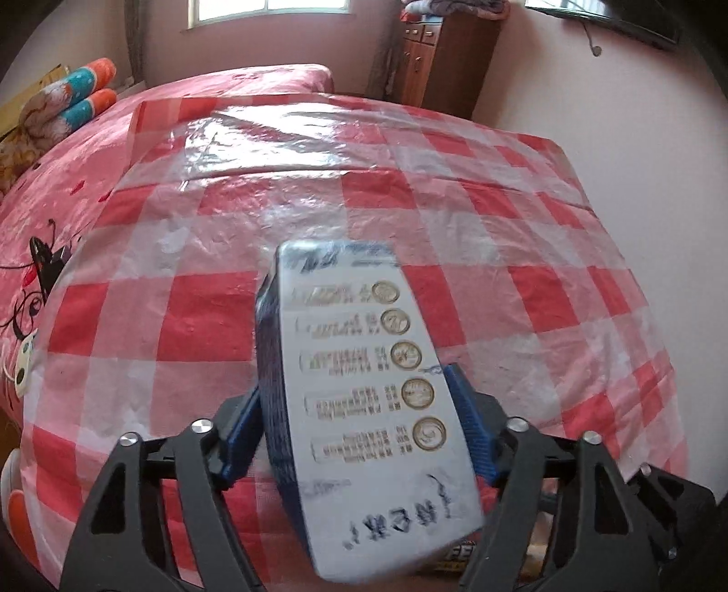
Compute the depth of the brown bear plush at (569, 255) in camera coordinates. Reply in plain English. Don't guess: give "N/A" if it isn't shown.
N/A
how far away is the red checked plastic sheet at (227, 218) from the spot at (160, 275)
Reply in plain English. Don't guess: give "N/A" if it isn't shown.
Close to 0.062 meters.
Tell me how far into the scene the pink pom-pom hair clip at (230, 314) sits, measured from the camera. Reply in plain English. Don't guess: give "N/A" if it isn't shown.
N/A
